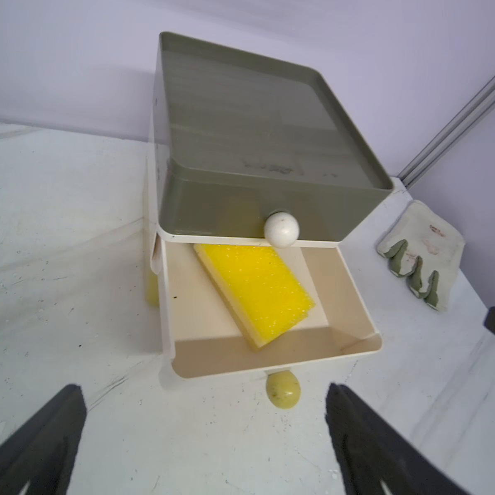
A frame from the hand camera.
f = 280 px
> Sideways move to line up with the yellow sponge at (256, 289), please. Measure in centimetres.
right: 4.5
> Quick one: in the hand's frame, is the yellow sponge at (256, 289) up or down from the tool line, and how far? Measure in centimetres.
down: 6.9
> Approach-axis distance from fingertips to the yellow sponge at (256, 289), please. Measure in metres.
0.155
